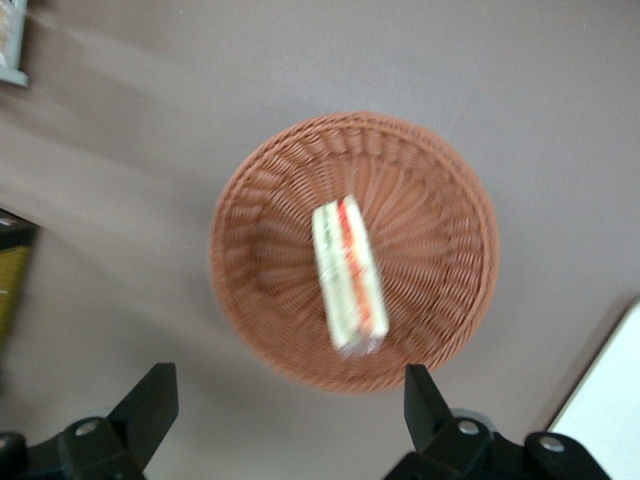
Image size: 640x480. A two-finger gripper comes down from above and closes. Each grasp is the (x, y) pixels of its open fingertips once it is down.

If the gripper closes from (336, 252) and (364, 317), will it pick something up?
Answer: No

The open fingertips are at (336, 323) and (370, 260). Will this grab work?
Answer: No

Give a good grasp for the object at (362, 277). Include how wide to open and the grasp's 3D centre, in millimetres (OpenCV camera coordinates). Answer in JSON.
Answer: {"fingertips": [[314, 291], [387, 280]], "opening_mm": 68, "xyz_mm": [26, 38, 359]}

